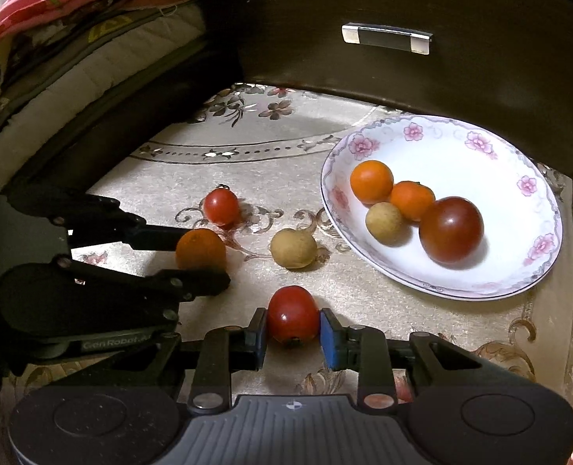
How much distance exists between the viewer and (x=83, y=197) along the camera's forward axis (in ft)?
0.529

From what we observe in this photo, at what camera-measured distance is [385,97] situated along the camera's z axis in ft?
0.935

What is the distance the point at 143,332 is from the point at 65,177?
0.284 meters

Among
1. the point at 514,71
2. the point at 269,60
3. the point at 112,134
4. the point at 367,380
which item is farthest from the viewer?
the point at 269,60

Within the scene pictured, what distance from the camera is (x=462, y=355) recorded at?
0.066 m

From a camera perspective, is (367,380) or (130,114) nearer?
(367,380)

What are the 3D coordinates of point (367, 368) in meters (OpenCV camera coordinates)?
(0.021, 0.036, 0.069)

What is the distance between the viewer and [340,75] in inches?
11.75

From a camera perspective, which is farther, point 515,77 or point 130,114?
point 130,114

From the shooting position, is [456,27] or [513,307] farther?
[456,27]

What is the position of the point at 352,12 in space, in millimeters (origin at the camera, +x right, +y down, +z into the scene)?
(65, -225, 228)

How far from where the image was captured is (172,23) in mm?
308

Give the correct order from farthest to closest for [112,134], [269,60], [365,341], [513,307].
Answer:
1. [269,60]
2. [112,134]
3. [513,307]
4. [365,341]

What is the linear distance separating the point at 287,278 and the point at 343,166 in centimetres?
9.2

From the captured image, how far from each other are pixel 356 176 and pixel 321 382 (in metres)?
0.132

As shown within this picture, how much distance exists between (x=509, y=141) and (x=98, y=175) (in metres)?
0.469

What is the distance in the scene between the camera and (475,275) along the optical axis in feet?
0.492

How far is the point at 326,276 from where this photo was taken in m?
0.184

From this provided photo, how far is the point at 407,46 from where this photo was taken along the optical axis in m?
0.211

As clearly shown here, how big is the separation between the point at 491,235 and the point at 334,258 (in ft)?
0.378

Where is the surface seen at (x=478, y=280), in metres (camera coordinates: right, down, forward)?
(0.114, 0.027, 0.144)

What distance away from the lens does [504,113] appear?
0.669 feet

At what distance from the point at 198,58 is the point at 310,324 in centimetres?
42.4
